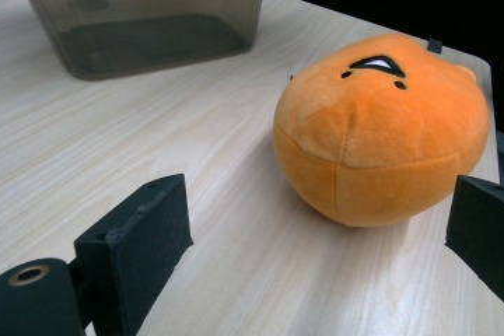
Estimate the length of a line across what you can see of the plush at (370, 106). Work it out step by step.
Real size ≈ 9.9 cm
Endpoints: (341, 48), (423, 211)
Size in pixels = √((423 − 341)² + (211 − 48)²) = 182 px
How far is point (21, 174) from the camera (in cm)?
20.0
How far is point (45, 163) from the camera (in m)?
0.209
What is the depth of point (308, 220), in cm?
20.8
